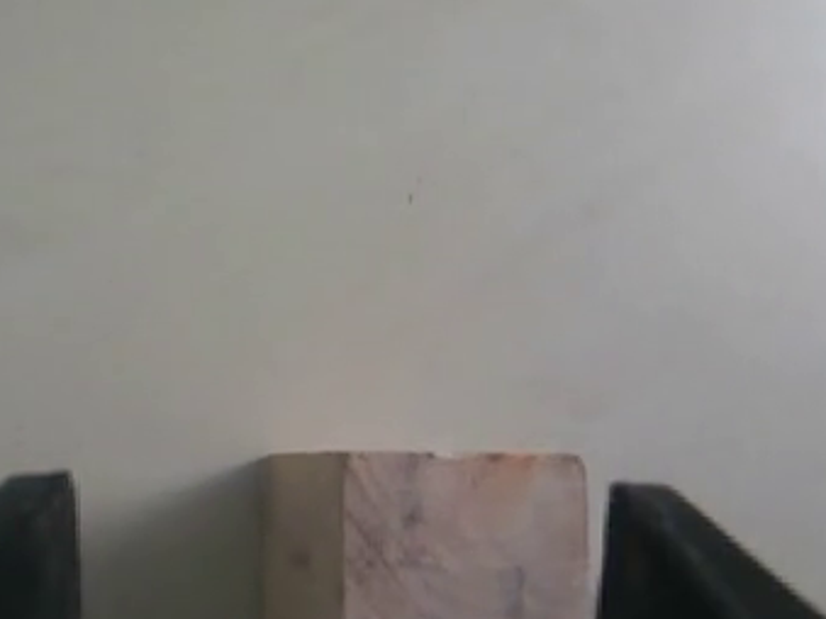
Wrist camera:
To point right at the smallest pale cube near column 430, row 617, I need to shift 0.011 metres right and 0.036 metres down.
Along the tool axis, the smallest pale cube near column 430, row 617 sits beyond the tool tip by 0.038 metres.
